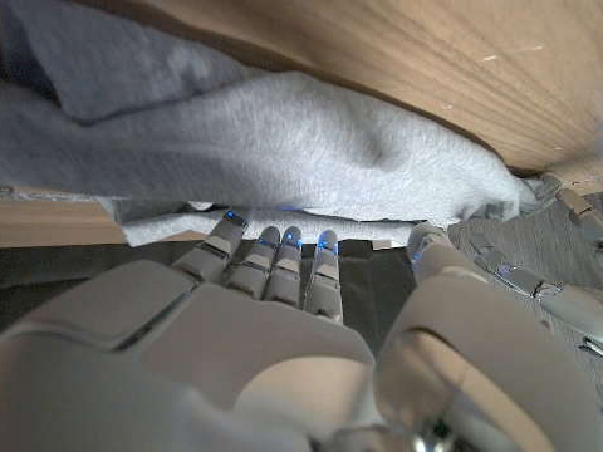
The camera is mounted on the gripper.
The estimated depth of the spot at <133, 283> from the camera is 0.069 m.
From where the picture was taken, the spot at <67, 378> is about 0.049 m away.
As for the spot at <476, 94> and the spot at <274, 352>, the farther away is the spot at <476, 94>.
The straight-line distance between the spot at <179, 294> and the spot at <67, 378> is 0.025 m.
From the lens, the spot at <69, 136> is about 0.089 m away.
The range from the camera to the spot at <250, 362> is 0.059 m.
